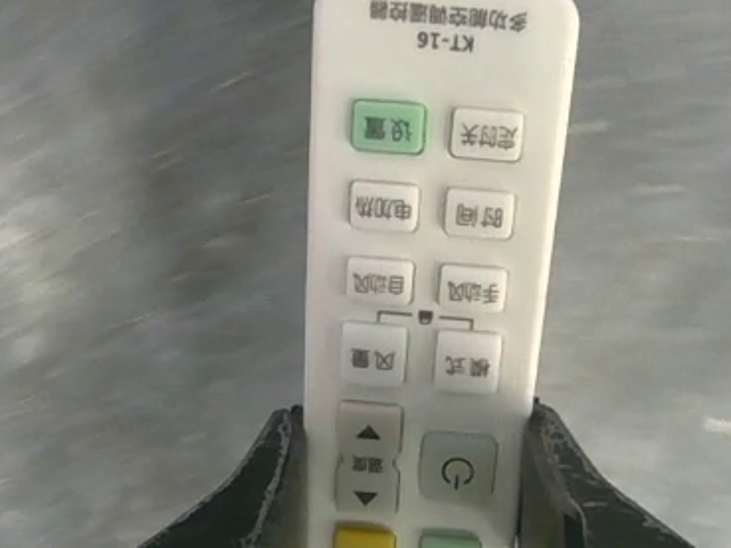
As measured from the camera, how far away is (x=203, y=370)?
0.642ft

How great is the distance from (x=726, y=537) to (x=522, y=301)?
6.62 inches

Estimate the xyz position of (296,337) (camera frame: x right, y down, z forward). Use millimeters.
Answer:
(-16, 15, 199)

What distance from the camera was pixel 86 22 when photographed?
0.571ft

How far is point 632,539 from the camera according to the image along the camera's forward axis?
8.5 cm

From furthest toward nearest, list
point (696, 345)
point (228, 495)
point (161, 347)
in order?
point (696, 345) > point (161, 347) > point (228, 495)

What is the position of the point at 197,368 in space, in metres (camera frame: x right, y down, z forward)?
(-0.038, 0.022, 0.195)

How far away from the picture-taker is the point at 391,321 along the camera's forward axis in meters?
0.123

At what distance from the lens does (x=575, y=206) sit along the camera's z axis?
0.208 meters

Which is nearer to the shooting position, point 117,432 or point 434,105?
point 434,105

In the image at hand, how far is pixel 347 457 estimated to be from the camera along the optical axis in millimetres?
129

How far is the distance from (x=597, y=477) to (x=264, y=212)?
107 mm

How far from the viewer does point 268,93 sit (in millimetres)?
185

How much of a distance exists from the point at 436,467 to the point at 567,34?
0.213 ft

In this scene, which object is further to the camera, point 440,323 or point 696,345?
point 696,345

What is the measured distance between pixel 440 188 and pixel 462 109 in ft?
0.036

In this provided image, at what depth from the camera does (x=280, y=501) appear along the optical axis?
0.330ft

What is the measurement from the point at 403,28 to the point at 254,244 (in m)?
0.089

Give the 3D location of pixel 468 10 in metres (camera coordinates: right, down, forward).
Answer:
(0.013, -0.034, 0.111)

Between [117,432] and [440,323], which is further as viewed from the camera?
[117,432]

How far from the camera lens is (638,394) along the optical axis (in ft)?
0.737

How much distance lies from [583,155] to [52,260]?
12.2cm

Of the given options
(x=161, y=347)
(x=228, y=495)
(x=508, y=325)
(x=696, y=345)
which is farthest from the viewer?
(x=696, y=345)
